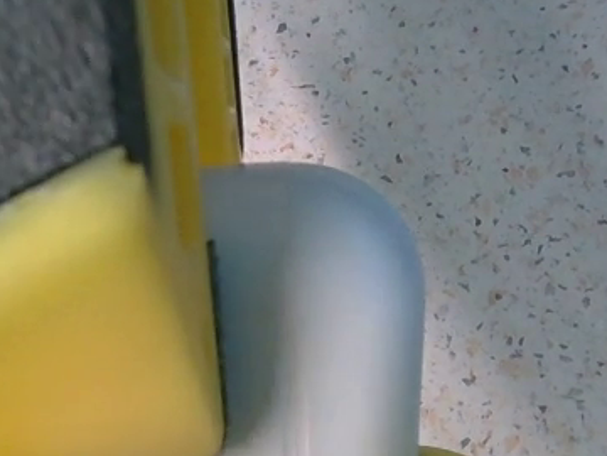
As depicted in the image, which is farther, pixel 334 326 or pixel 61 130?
pixel 334 326

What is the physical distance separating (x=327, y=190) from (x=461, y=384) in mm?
137

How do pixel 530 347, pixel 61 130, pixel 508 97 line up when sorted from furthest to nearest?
pixel 508 97 → pixel 530 347 → pixel 61 130

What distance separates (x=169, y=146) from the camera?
0.045m

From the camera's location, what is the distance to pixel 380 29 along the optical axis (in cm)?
22.7

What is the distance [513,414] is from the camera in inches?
7.45

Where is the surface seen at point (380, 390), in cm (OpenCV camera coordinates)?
(0.8, 1.7, 6.9)

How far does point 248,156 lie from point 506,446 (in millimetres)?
117

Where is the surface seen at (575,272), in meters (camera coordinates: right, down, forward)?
(0.077, 0.013, 0.198)

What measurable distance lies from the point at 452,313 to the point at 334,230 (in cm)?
13.9

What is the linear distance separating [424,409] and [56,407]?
0.157 metres

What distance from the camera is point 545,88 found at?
0.214m

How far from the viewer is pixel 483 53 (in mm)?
220

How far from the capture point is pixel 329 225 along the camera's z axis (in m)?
0.068

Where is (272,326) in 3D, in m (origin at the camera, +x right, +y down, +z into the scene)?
(-0.003, 0.010, 0.066)

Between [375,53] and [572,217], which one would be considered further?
[375,53]

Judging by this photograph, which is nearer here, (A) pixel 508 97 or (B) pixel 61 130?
(B) pixel 61 130

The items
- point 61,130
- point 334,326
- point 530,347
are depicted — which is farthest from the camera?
point 530,347

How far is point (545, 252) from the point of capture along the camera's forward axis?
200 millimetres

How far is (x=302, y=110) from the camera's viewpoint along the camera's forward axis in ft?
0.731

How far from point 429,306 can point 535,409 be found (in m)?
0.040

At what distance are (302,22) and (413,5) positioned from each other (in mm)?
38

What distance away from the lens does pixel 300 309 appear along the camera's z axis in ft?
0.216
